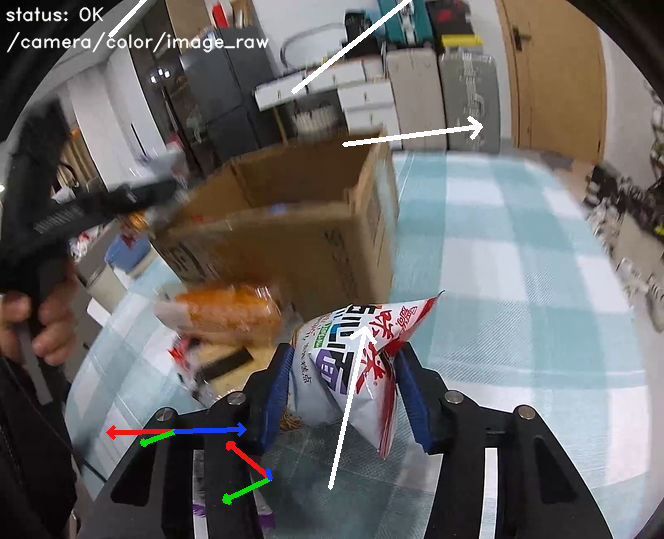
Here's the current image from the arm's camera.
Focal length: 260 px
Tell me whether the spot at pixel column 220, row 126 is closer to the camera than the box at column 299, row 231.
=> No
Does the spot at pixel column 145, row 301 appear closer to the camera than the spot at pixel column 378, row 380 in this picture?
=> No
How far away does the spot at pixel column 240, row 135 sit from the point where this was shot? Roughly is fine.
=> 1.96 metres
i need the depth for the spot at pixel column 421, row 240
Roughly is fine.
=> 0.27 metres
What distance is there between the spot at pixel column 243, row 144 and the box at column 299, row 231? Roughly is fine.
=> 2.48 metres
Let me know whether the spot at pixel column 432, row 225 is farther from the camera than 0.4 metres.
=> No
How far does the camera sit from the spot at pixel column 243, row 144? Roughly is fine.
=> 2.02 metres
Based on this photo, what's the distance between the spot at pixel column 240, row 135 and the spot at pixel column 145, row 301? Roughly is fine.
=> 2.27 metres
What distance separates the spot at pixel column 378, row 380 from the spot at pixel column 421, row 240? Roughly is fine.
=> 0.21 metres
